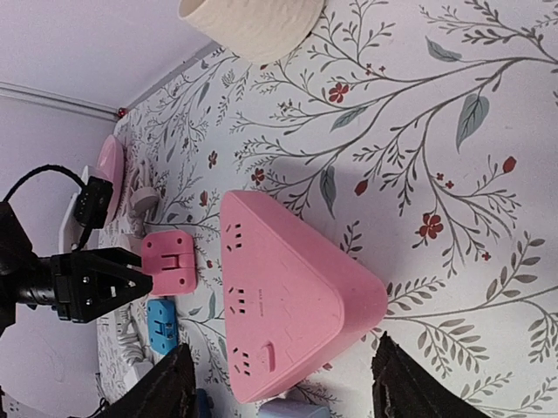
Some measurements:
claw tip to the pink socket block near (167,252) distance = 0.22 m.
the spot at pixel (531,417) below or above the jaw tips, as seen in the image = Below.
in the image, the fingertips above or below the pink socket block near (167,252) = Below.
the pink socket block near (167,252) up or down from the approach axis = Down.
